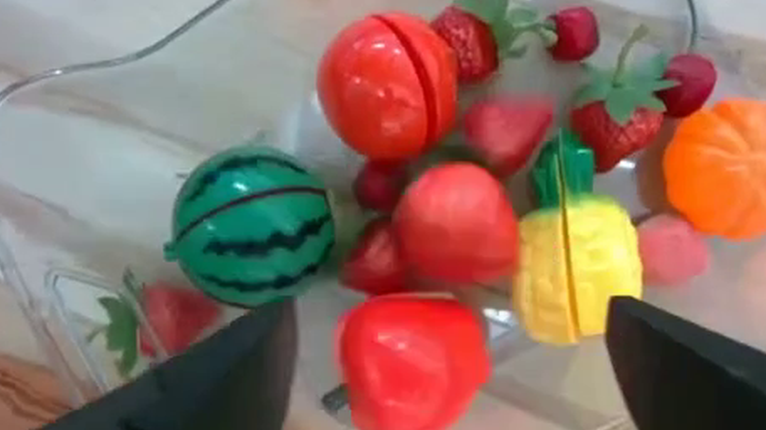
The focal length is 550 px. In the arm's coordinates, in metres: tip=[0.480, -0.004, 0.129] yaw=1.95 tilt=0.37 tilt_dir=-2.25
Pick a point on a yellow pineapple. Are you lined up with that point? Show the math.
Yellow pineapple: pixel (577, 262)
Going straight down, the gripper lands at: (493, 268)
Error right in the picture ≈ 0.029 m
Error up in the picture ≈ 0.002 m
Picture right, in the arm's axes = (cos(yaw), sin(yaw)) = (cos(1.95), sin(1.95)) = (-0.370, 0.929)
Picture up, in the arm's axes = (-sin(yaw), cos(yaw)) = (-0.929, -0.370)
Move = error right × picture right + error up × picture up = 0.029 × (-0.370, 0.929) + 0.002 × (-0.929, -0.370) = (-0.013, 0.026) m
Target = tip + move = (0.480, -0.004) + (-0.013, 0.026) = (0.467, 0.022) m
Length of the move = √((-0.013)² + 0.026²) = 0.029 m
Lined up (within 0.02 m)? 0.029 ≥ 0.02, so no
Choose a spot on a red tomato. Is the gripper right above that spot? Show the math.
Red tomato: pixel (390, 86)
Going straight down, the gripper lands at: (493, 268)
Error right in the picture ≈ -0.036 m
Error up in the picture ≈ 0.064 m
Picture right, in the arm's axes = (cos(yaw), sin(yaw)) = (cos(1.95), sin(1.95)) = (-0.370, 0.929)
Picture up, in the arm's axes = (-sin(yaw), cos(yaw)) = (-0.929, -0.370)
Move = error right × picture right + error up × picture up = -0.036 × (-0.370, 0.929) + 0.064 × (-0.929, -0.370) = (-0.046, -0.057) m
Target = tip + move = (0.480, -0.004) + (-0.046, -0.057) = (0.434, -0.061) m
Length of the move = √((-0.046)² + (-0.057)²) = 0.073 m
Lined up (within 0.02 m)? 0.073 ≥ 0.02, so no
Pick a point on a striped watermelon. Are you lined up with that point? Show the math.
Striped watermelon: pixel (252, 227)
Going straight down, the gripper lands at: (493, 268)
Error right in the picture ≈ -0.082 m
Error up in the picture ≈ 0.015 m
Picture right, in the arm's axes = (cos(yaw), sin(yaw)) = (cos(1.95), sin(1.95)) = (-0.370, 0.929)
Picture up, in the arm's axes = (-sin(yaw), cos(yaw)) = (-0.929, -0.370)
Move = error right × picture right + error up × picture up = -0.082 × (-0.370, 0.929) + 0.015 × (-0.929, -0.370) = (0.016, -0.082) m
Target = tip + move = (0.480, -0.004) + (0.016, -0.082) = (0.496, -0.086) m
Length of the move = √(0.016² + (-0.082)²) = 0.084 m
Lined up (within 0.02 m)? 0.084 ≥ 0.02, so no
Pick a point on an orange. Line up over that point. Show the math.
Orange: pixel (743, 165)
Going straight down, the gripper lands at: (493, 268)
Error right in the picture ≈ 0.086 m
Error up in the picture ≈ 0.037 m
Picture right, in the arm's axes = (cos(yaw), sin(yaw)) = (cos(1.95), sin(1.95)) = (-0.370, 0.929)
Picture up, in the arm's axes = (-sin(yaw), cos(yaw)) = (-0.929, -0.370)
Move = error right × picture right + error up × picture up = 0.086 × (-0.370, 0.929) + 0.037 × (-0.929, -0.370) = (-0.066, 0.066) m
Target = tip + move = (0.480, -0.004) + (-0.066, 0.066) = (0.414, 0.062) m
Length of the move = √((-0.066)² + 0.066²) = 0.093 m
Lined up already (within 0.02 m)? 0.093 ≥ 0.02, so no
